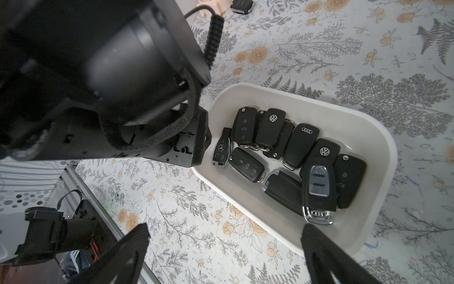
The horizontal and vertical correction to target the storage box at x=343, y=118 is 15cm to the right and 2cm up.
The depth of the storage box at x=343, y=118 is 20cm.
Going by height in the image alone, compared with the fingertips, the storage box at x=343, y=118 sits higher.
